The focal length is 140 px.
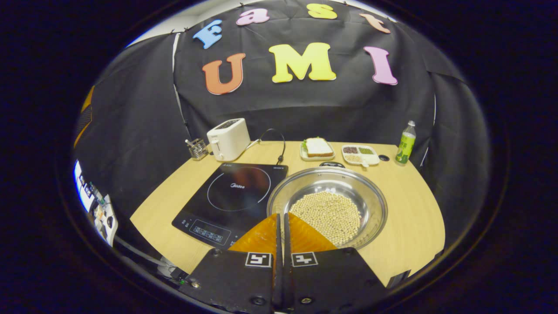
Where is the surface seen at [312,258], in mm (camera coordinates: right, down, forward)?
(19, 65, 61)

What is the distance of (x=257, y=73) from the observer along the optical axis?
0.673 metres

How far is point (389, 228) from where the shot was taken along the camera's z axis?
23.5cm

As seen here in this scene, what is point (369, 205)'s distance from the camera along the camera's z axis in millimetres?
272

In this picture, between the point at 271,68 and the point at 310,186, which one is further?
the point at 271,68

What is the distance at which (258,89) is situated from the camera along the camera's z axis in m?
0.725

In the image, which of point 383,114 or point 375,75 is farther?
point 383,114

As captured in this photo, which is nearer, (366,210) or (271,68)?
(366,210)

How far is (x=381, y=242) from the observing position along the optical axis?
0.209 metres

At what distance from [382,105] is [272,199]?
2.690 feet

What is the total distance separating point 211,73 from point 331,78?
726mm

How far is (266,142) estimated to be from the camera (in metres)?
0.765

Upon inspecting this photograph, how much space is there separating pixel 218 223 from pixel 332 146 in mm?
601

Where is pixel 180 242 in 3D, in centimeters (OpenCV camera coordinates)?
(-27.0, 25.2, 24.1)

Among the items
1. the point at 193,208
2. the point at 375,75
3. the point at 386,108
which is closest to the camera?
the point at 193,208

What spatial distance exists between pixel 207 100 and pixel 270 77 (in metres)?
0.427

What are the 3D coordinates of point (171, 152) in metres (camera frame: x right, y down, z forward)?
(-0.804, -0.069, 0.812)

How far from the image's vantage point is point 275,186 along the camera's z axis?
38.4 centimetres

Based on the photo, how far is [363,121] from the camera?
688 millimetres

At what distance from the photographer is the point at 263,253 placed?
6.8cm

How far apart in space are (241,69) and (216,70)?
0.544 feet

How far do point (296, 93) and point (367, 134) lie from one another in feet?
1.663

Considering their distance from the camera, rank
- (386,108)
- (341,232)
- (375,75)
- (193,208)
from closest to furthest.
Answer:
(341,232)
(193,208)
(375,75)
(386,108)
